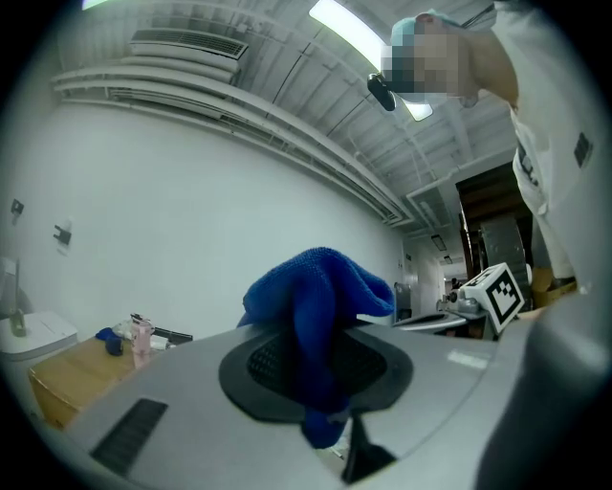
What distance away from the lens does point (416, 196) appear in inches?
74.40

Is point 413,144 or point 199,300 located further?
point 413,144

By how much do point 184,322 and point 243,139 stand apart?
181.9 cm

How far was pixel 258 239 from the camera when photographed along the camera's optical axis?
3.994 ft

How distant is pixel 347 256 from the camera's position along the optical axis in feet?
5.814

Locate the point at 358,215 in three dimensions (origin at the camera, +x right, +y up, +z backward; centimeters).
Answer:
(76.8, 43.0, -208.8)

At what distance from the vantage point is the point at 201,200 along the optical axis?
3.300ft

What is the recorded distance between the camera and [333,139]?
5.094ft

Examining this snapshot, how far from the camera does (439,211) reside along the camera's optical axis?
211.7 cm

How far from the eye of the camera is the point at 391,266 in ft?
7.730

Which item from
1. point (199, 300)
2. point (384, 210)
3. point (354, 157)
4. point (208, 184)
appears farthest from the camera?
point (384, 210)

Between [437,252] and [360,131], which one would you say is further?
[437,252]

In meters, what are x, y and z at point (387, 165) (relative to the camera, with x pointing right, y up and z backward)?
(1.124, 1.107, -1.717)

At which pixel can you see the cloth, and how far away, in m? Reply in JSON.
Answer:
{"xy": [321, 300], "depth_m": 0.079}

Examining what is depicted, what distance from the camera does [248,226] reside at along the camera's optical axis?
1.191m

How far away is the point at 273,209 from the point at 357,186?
1.361 m

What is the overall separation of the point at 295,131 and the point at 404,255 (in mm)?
3060

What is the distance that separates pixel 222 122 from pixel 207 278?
1.638 m
